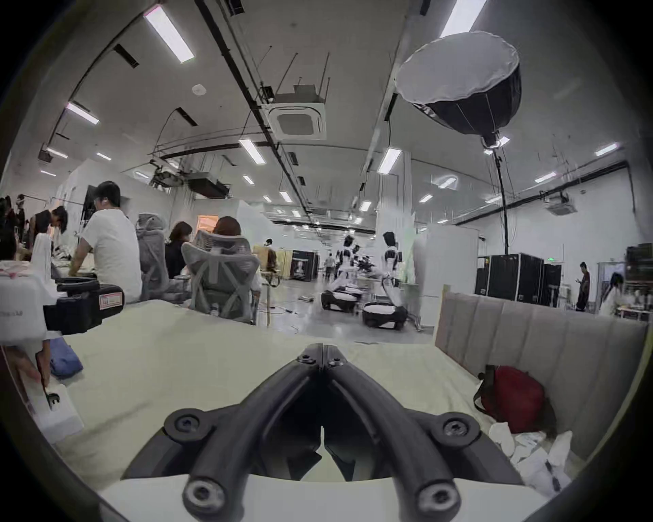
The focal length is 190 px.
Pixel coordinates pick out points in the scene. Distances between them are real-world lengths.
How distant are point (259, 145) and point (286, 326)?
4204 millimetres

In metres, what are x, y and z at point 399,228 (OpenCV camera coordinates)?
(2.309, -1.044, 5.785)

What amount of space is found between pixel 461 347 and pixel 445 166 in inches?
286.37

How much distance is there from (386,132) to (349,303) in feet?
16.11

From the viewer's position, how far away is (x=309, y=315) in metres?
3.17

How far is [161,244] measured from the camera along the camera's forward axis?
3.990 ft

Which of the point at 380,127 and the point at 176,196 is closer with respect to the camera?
the point at 380,127

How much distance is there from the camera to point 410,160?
5753 mm

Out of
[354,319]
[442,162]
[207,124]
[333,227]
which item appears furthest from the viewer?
[333,227]

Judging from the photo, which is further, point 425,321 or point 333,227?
point 333,227

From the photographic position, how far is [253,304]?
4.624 feet

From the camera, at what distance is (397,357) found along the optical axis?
849mm

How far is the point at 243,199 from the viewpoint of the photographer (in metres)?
7.32

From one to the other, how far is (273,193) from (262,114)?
15.957 feet

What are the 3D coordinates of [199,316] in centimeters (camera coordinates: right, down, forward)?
(-79.4, 34.9, 101.5)

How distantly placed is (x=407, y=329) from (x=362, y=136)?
532.3 cm

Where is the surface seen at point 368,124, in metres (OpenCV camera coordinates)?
(1.158, -3.761, 4.379)

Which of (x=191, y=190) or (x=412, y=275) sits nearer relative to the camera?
(x=412, y=275)

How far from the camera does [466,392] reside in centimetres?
48.2

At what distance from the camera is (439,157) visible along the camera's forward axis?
530.0 cm

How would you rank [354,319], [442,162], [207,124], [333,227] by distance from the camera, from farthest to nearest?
[333,227], [442,162], [207,124], [354,319]

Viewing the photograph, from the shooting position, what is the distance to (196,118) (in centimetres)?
406.4

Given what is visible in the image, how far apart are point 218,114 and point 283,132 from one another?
326.5cm
